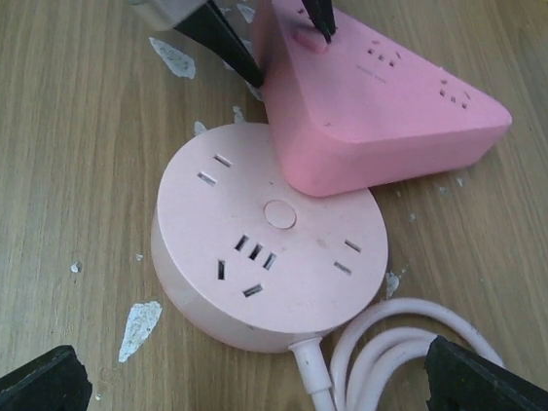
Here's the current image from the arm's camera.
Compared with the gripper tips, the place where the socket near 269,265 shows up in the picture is higher.
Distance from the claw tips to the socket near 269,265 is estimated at 6 cm.
